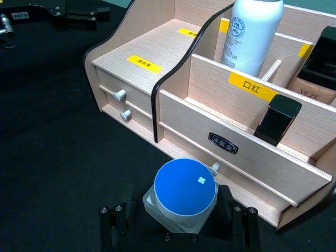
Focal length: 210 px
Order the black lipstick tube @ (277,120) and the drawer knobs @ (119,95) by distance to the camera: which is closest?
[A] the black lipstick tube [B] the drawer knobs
A
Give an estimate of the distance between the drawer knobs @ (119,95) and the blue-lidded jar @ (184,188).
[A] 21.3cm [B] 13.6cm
B
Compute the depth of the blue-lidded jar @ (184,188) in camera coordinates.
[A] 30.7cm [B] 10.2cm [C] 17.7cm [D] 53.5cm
C
